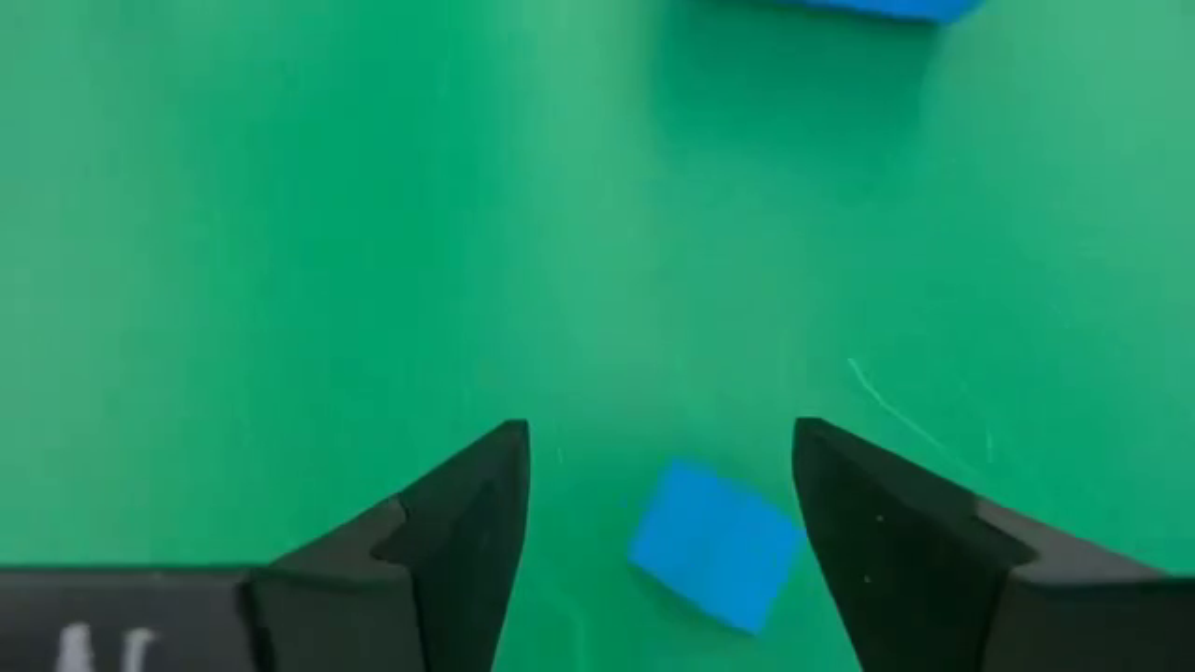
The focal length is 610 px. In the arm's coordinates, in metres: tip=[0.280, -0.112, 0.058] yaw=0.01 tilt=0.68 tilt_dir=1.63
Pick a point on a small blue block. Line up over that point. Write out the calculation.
Small blue block: at (712, 547)
Going straight down, the gripper lands at: (643, 475)
Offset right in the image ≈ 0.018 m
Offset up in the image ≈ -0.020 m
Image right, in the arm's axes = (cos(yaw), sin(yaw)) = (cos(0.01), sin(0.01)) = (1.000, 0.010)
Image up, in the arm's axes = (-sin(yaw), cos(yaw)) = (-0.010, 1.000)
Move = offset right × image right + offset up × image up = 0.018 × (1.000, 0.010) + (-0.020) × (-0.010, 1.000) = (0.018, -0.020) m
New position = tip + move = (0.280, -0.112) + (0.018, -0.020) = (0.298, -0.132) m
Distance to move = √(0.018² + (-0.020)²) = 0.027 m
Lined up to begin with (within 0.02 m)? 0.027 ≥ 0.02, so no
